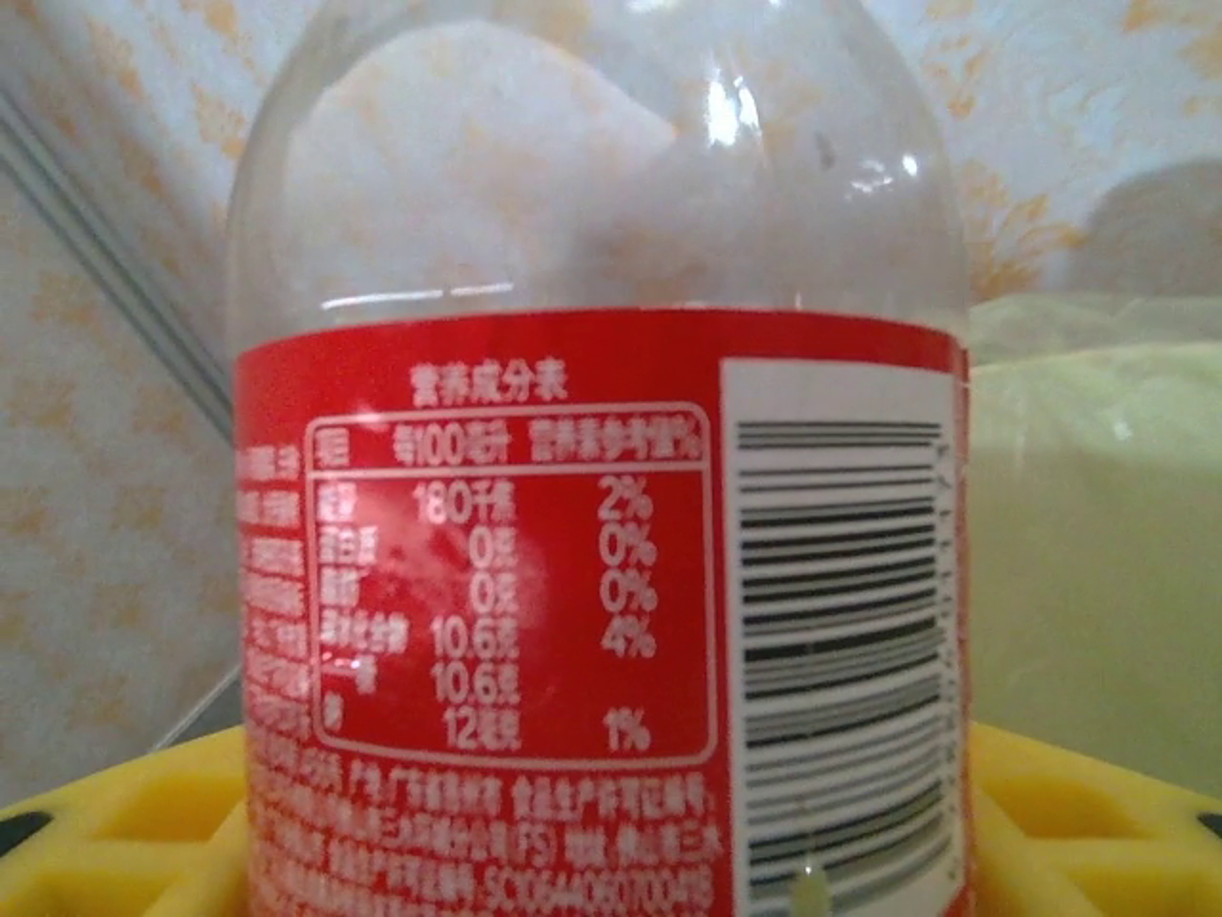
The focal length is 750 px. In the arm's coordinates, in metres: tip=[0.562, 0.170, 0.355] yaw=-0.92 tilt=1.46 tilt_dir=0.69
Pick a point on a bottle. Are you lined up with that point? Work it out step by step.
Bottle: pixel (592, 535)
Spot straight below the gripper: (621, 733)
Gap right in the picture ~ 0.016 m (measured parallel to the ground, though from here the point appears left of the landing spot)
Gap up in the picture ~ -0.022 m (measured parallel to the ground, though from here the point appears above the landing spot)
Picture right, in the arm's axes = (cos(yaw), sin(yaw)) = (cos(-0.92), sin(-0.92)) = (0.606, -0.796)
Picture up, in the arm's axes = (-sin(yaw), cos(yaw)) = (0.796, 0.606)
Move = gap right * picture right + gap up * picture up = 0.016 * (0.606, -0.796) + (-0.022) * (0.796, 0.606) = (-0.008, -0.026) m
Target = tip + move = (0.562, 0.170) + (-0.008, -0.026) = (0.554, 0.144) m
Length of the move = sqrt((-0.008)**2 + (-0.026)**2) = 0.027 m
Lined up (within 0.02 m)? 0.027 >= 0.02, so no
